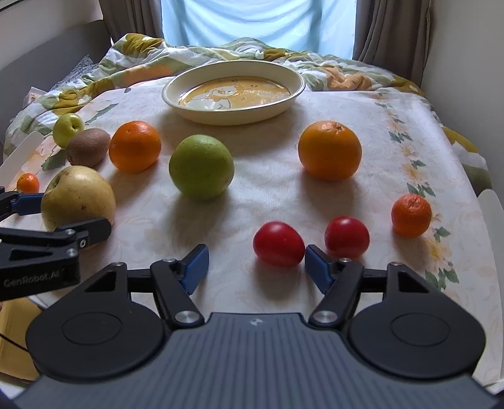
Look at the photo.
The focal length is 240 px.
relative to the small red tomato at (279, 244), is the green apple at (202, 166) left or right in the picture?
left
depth check: moving the cream bowl at (272, 71) to the green apple, does it go closer to the camera or farther from it?
closer
if the fingers only open to 9 cm, is the green apple too wide for them?
No.
Toward the small red tomato at (279, 244) in the image: is the green apple moved up or down?
down
